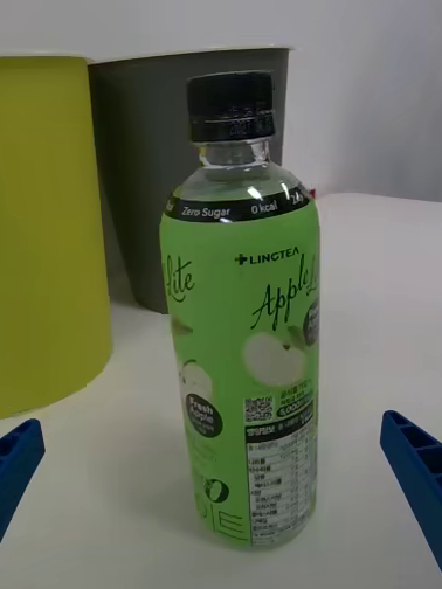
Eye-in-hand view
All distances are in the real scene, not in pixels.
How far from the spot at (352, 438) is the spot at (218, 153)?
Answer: about 7.9 in
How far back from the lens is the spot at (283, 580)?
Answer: about 7.9 in
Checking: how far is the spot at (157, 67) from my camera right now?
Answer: about 13.3 in
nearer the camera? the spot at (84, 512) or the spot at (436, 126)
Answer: the spot at (84, 512)
